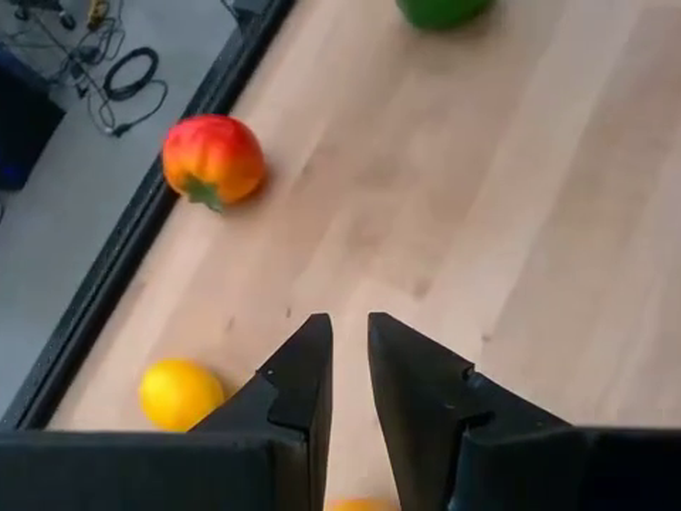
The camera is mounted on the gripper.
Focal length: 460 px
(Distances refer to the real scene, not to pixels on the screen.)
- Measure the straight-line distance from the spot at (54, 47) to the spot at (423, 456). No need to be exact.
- The spot at (54, 47) and the spot at (423, 456) sit about 3.0 metres from each other.
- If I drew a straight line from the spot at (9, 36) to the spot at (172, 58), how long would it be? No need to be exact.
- The distance of the spot at (9, 36) from the spot at (172, 58) is about 1.1 metres.
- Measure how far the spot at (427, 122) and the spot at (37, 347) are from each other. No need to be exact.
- The vector from the spot at (427, 122) to the spot at (37, 347) has a length of 1.8 metres.
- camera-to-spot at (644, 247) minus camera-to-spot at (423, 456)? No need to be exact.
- With the spot at (423, 456) set to zero depth, the spot at (644, 247) sits at 0.2 metres.
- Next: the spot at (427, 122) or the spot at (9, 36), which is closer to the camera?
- From the camera's viewpoint, the closer of the spot at (427, 122) and the spot at (9, 36) is the spot at (427, 122).
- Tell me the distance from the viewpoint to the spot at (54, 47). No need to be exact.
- The spot at (54, 47) lies at roughly 2.4 metres from the camera.
